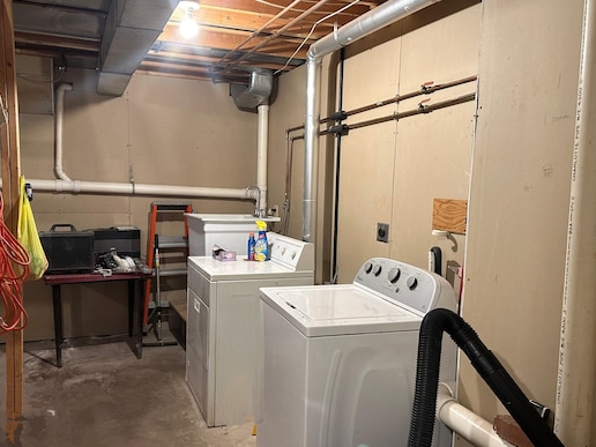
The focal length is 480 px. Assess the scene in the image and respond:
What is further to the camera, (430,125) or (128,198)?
(128,198)

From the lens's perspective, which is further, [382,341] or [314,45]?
[314,45]

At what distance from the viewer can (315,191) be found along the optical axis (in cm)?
331

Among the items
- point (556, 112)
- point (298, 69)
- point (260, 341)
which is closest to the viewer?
point (556, 112)

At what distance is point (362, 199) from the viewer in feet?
9.81

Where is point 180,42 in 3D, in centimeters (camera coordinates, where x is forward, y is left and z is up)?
(333, 81, 125)

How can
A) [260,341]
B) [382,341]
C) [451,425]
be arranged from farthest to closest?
1. [260,341]
2. [382,341]
3. [451,425]

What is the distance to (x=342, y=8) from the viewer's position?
269cm

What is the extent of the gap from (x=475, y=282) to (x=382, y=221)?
52.3 inches

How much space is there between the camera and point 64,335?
4.12 metres

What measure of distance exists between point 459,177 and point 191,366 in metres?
2.10

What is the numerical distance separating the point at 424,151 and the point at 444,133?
0.52ft

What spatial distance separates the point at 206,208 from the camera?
14.8 feet

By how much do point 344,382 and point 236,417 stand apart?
1314mm

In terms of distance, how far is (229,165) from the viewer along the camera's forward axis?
4.58 metres

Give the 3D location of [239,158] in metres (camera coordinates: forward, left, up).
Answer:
(4.62, 0.56, 0.62)

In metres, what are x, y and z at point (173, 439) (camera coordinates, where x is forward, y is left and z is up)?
(2.62, 0.69, -1.20)

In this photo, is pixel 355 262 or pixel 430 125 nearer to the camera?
pixel 430 125

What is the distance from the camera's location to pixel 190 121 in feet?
14.6

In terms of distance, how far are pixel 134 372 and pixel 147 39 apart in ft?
7.58

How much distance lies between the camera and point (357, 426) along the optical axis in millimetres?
1791

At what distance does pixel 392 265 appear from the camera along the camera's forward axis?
2212mm

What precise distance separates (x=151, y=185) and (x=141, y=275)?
0.92 meters
